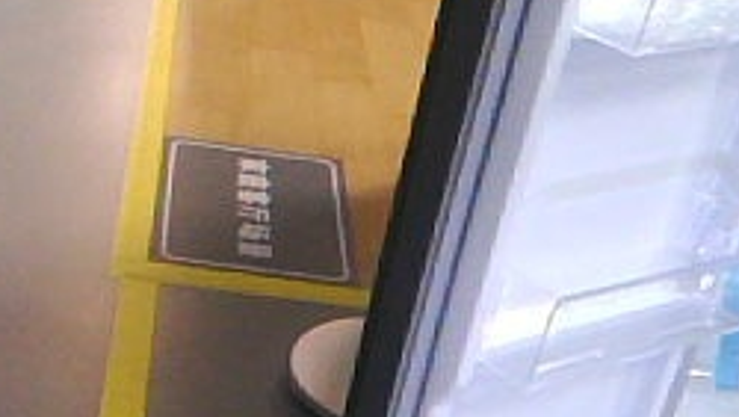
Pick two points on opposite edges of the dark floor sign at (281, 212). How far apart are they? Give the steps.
Actual size ≈ 28.5 cm
Endpoints: (163, 198), (345, 221)
Size in pixels = √((345 - 163)² + (221 - 198)²) = 183 px
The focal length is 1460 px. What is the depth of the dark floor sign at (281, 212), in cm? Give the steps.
Depth = focal length · actual size / size in pixels = 1460 · 28.5 / 183 = 227.4 cm
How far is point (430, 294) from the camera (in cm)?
111.5
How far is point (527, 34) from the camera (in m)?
1.002
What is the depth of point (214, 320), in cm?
195.4
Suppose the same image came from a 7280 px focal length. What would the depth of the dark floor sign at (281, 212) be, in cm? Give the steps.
Depth = focal length · actual size / size in pixels = 7280 · 28.5 / 183 = 1133.8 cm
